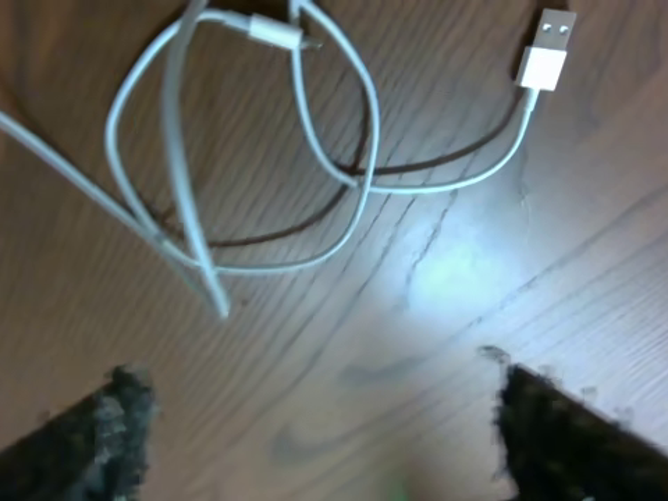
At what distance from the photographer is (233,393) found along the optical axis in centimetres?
24.3

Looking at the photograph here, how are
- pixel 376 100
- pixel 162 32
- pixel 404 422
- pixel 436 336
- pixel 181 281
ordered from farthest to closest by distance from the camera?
pixel 404 422, pixel 436 336, pixel 181 281, pixel 376 100, pixel 162 32

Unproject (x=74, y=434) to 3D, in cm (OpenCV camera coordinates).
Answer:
(-4.0, 2.9, 6.8)

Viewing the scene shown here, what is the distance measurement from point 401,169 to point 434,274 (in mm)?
58

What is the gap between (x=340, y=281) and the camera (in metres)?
0.211

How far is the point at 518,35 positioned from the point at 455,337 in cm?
14.5

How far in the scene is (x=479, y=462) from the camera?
30.9cm

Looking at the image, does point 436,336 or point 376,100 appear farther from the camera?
point 436,336

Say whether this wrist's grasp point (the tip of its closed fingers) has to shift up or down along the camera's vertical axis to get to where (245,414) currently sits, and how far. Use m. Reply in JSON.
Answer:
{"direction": "down", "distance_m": 0.058}

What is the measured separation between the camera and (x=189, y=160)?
6.71 inches

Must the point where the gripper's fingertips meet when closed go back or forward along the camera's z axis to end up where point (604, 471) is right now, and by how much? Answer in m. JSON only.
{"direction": "back", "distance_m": 0.033}

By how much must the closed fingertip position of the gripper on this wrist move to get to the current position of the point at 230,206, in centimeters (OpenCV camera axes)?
(-3.8, -5.2, 8.8)

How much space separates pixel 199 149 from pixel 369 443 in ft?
0.681

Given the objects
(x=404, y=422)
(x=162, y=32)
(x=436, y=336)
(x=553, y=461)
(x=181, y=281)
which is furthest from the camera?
(x=404, y=422)

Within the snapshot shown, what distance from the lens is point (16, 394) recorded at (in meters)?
0.225

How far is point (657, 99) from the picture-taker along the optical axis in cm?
18.1

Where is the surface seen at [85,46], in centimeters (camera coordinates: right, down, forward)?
(-8.2, -6.8, 14.4)

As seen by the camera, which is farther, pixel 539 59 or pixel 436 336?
pixel 436 336

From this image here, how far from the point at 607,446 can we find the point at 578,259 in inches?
7.01

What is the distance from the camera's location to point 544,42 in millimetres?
161

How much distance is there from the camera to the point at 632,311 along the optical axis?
0.805 feet

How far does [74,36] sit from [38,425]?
207 millimetres

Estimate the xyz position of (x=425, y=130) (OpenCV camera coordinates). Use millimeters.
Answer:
(35, -46, 176)

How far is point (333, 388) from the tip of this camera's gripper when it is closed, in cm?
16.1

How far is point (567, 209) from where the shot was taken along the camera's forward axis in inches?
8.05

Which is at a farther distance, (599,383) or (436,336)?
(599,383)

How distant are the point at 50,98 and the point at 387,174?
127mm
